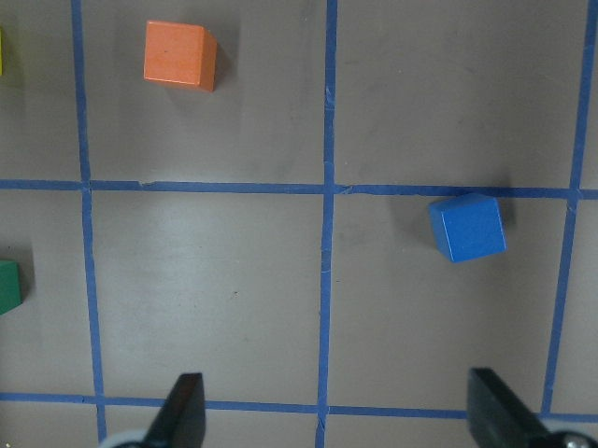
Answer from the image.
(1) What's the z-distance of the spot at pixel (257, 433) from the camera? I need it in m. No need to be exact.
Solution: 0.48
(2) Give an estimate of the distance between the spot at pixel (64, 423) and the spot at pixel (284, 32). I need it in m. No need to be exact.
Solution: 0.48
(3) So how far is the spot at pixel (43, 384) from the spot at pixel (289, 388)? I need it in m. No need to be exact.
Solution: 0.27
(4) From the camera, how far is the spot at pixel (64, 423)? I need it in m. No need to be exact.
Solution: 0.49
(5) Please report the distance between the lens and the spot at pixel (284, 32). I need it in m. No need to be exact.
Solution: 0.41
